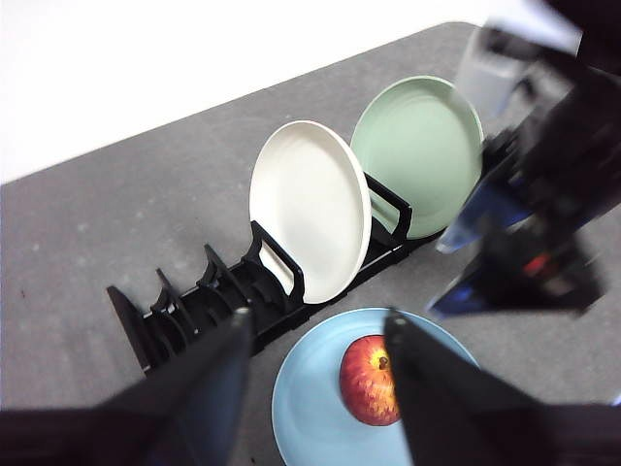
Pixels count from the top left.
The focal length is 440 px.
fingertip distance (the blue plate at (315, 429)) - 32 cm.
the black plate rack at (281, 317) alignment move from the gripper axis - Left: 4 cm; down: 18 cm.
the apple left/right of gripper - Right.
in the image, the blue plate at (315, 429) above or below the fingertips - Below.
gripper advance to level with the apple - 20 cm.
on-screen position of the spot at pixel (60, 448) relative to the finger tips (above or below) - Below.
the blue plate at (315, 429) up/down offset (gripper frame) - Down: 24 cm.
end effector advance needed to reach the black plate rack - 31 cm.
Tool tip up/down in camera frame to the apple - Down.
